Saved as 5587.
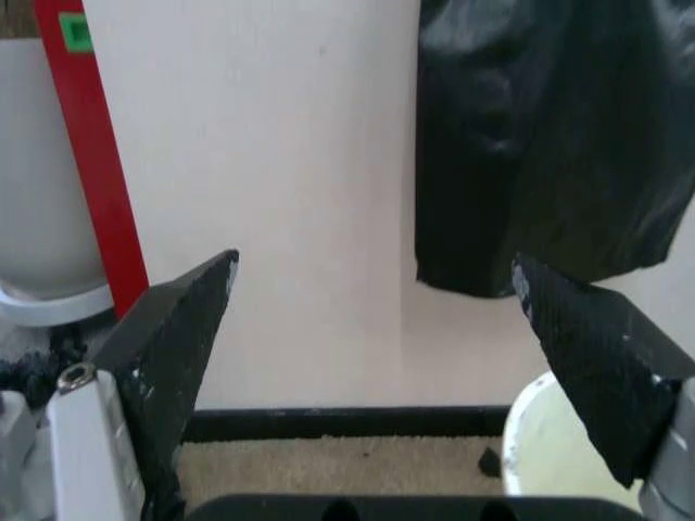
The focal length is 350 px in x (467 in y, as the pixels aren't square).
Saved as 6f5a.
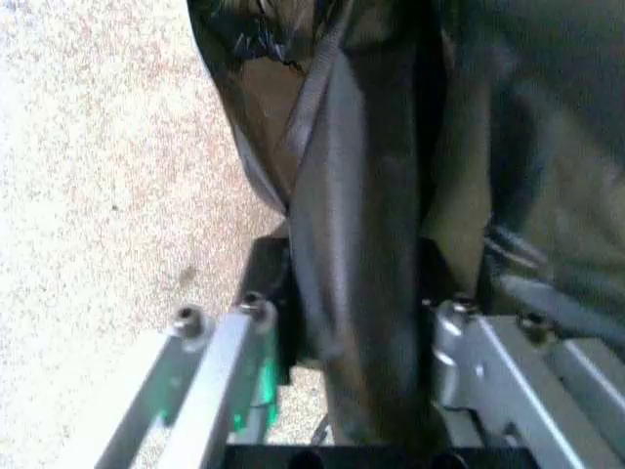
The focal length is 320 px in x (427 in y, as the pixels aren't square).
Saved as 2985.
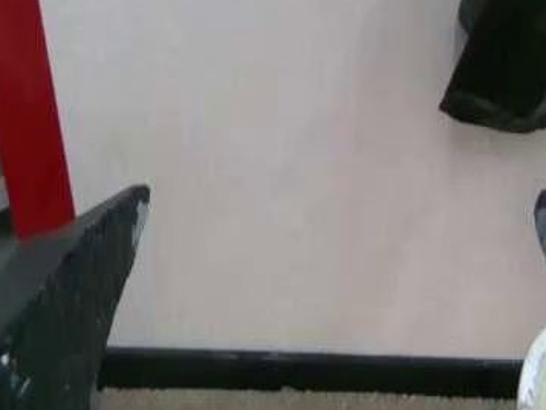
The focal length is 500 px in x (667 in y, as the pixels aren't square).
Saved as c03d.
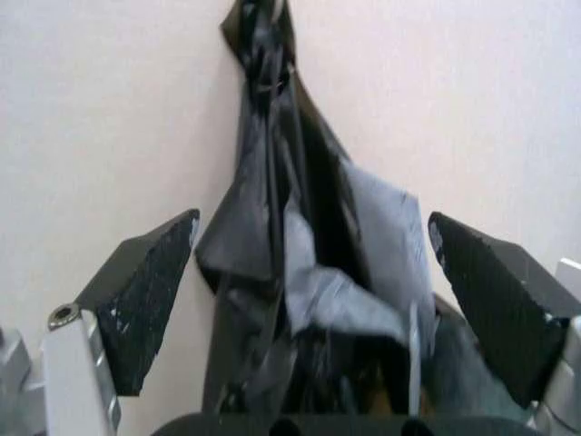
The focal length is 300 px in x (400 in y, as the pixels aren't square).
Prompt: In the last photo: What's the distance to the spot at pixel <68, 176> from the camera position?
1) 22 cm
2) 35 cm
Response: 1

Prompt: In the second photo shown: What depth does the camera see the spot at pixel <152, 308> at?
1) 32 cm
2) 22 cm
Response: 1

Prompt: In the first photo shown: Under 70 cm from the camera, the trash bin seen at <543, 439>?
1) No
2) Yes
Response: 2

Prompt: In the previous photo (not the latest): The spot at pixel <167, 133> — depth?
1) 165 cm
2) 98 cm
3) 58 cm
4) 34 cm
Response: 3

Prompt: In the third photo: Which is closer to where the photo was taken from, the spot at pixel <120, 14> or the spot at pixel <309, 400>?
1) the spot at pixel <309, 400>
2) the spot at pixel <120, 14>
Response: 2

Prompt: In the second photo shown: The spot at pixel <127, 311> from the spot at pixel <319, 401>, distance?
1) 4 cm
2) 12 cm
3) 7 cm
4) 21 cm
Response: 4

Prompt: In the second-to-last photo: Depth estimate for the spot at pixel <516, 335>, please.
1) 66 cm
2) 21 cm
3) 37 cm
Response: 1

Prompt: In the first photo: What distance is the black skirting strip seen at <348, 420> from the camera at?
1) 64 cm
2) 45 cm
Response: 1

